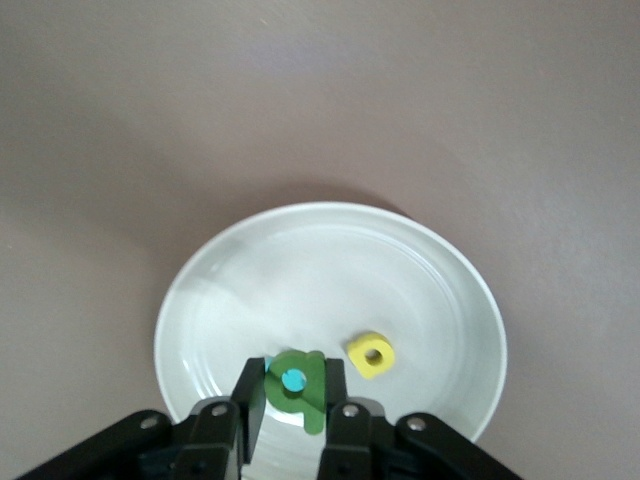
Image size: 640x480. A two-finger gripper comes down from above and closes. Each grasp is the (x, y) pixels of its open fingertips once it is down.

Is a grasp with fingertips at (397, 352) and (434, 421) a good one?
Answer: No

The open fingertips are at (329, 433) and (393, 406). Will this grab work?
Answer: No

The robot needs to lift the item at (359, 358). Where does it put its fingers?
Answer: [[337, 368], [407, 337]]

